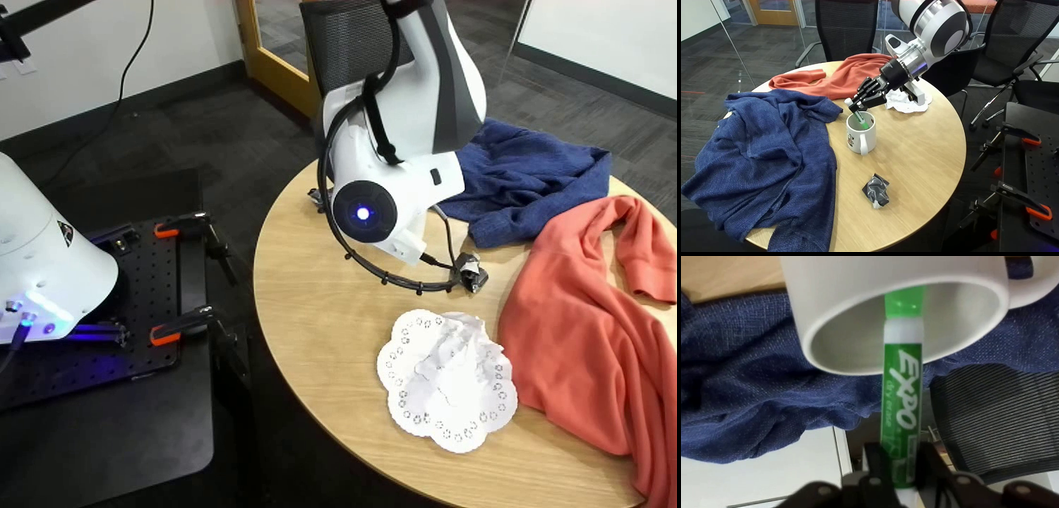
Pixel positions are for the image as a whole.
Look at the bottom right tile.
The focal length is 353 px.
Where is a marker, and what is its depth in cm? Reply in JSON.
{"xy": [903, 392], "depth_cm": 15.3}
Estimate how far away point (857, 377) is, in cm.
39.0
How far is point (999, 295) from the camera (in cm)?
13.7
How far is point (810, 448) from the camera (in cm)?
302.8
